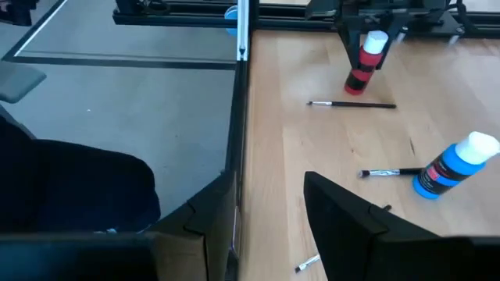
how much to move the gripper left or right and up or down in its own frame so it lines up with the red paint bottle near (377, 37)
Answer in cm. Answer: 16.6 right, then 6.4 up
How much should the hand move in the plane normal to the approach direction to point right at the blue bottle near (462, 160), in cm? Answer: 20.6 right, then 5.4 down
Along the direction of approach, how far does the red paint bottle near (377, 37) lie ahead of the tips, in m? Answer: 0.277
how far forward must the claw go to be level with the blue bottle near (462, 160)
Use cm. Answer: 13.5
